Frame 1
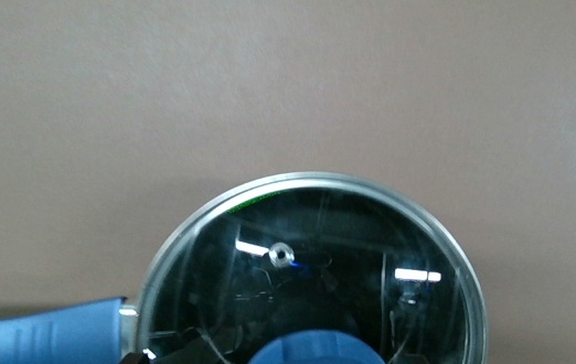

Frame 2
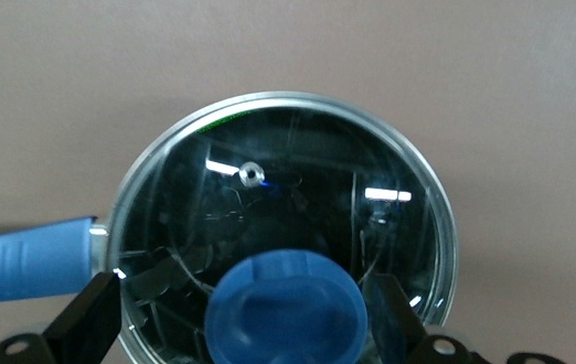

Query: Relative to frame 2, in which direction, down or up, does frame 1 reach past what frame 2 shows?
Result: up
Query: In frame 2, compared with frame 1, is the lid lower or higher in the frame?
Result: higher
